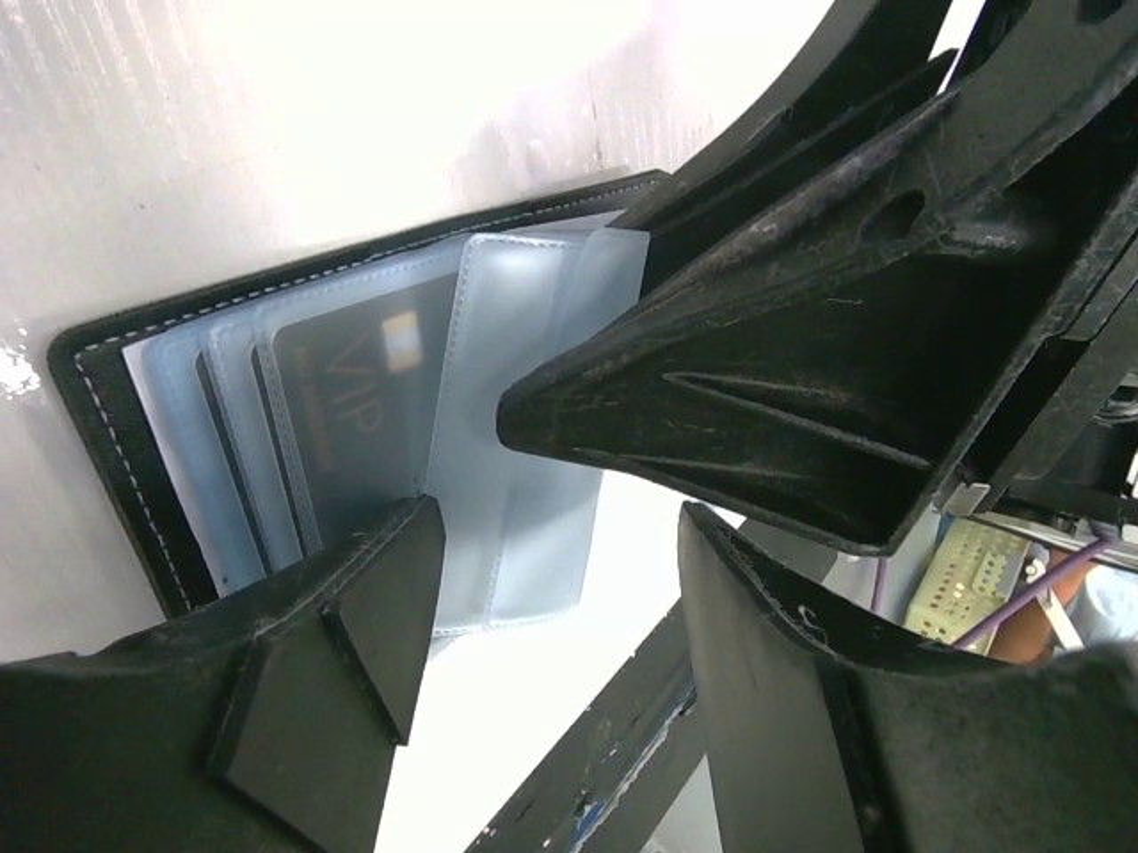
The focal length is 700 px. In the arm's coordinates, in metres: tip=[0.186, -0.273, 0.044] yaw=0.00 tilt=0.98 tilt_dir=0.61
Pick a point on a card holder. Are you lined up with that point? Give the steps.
Card holder: at (84, 359)
Spot straight below the gripper: (497, 484)
Offset right in the picture ≈ -0.069 m
Offset up in the picture ≈ 0.043 m
Picture right, in the arm's axes = (cos(yaw), sin(yaw)) = (cos(0.00), sin(0.00)) = (1.000, 0.000)
Picture up, in the arm's axes = (-sin(yaw), cos(yaw)) = (0.000, 1.000)
Move = offset right × picture right + offset up × picture up = -0.069 × (1.000, 0.000) + 0.043 × (0.000, 1.000) = (-0.069, 0.043) m
New position = tip + move = (0.186, -0.273) + (-0.069, 0.043) = (0.117, -0.230) m
Distance to move = √((-0.069)² + 0.043²) = 0.081 m
Lined up (within 0.02 m)? 0.081 ≥ 0.02, so no
